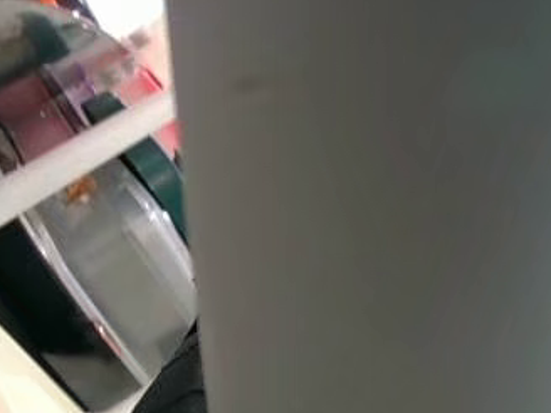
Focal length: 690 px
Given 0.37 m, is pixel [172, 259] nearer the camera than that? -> No
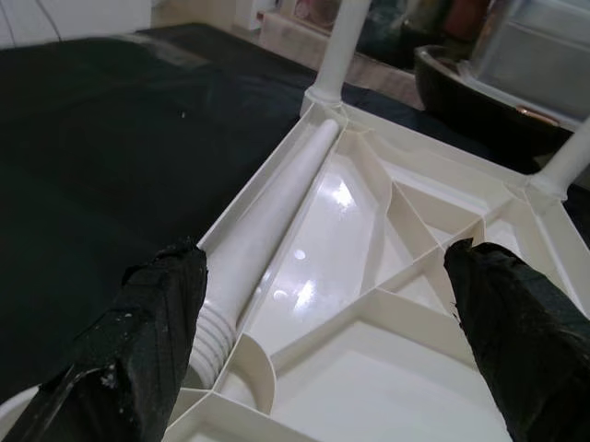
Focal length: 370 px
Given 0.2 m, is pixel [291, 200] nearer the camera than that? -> No
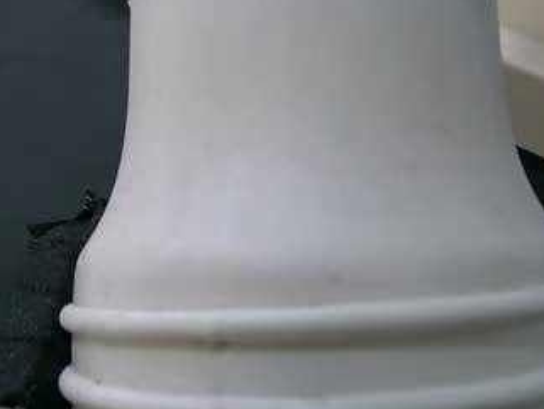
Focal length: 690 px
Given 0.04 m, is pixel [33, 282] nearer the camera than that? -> No
